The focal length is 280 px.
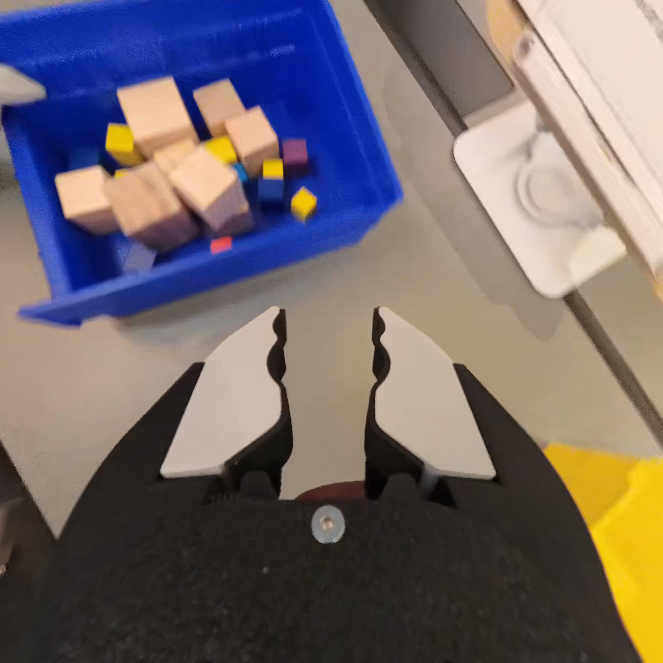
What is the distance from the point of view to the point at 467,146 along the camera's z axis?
0.341 metres

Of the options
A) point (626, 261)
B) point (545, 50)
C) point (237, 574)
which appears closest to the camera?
point (237, 574)

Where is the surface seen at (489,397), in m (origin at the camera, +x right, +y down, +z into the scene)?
(0.045, 0.019, 0.080)

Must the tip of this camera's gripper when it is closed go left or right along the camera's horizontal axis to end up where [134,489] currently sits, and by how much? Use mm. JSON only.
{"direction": "left", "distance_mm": 40}

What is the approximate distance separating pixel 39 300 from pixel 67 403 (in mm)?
105

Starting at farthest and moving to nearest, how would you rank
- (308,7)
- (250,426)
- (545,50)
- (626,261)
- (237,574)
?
(626,261) > (308,7) > (545,50) > (250,426) > (237,574)

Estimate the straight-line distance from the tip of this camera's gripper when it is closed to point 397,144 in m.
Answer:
0.301

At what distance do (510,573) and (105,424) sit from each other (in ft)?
1.109

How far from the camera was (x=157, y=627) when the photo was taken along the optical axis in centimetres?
3.8

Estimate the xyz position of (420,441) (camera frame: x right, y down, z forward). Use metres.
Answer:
(0.022, 0.027, 0.068)

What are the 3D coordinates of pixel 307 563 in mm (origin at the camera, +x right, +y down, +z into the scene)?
(-4, 37, 45)

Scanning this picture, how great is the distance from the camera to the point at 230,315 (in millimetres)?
293

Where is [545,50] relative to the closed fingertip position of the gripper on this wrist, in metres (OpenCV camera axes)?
(0.157, -0.194, 0.059)

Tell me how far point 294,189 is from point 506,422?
315 millimetres

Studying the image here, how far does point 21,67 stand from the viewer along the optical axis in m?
0.221

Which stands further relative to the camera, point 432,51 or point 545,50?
point 432,51

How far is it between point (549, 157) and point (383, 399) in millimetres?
440

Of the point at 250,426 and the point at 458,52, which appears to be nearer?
the point at 250,426

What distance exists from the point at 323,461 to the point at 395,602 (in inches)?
10.44

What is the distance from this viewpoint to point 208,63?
263 mm

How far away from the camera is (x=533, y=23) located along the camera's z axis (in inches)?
8.11

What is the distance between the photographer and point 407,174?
33.3 centimetres

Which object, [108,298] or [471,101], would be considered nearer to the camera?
[108,298]

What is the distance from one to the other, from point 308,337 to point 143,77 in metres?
0.285

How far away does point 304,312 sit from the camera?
0.302 meters

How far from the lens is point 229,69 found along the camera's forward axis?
274 millimetres

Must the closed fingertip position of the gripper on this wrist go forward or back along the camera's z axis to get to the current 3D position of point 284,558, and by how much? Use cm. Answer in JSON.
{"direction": "back", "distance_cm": 9.8}
